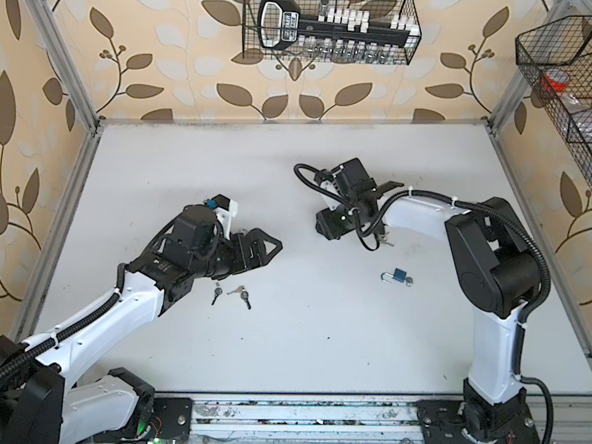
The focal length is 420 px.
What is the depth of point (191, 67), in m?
1.125
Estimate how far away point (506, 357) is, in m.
0.593
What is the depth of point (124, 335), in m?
0.542
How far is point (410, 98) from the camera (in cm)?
120.5
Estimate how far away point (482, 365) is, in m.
0.630
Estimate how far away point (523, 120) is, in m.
1.155
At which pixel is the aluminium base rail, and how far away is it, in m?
(236, 436), 0.743 m
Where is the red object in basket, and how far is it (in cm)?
(555, 79), 90.0 cm
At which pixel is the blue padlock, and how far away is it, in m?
(396, 276), 0.927 m
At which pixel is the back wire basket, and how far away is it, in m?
(325, 14), 0.834 m
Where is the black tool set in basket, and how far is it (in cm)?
(281, 23), 86.0 cm
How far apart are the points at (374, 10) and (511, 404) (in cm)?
79.6
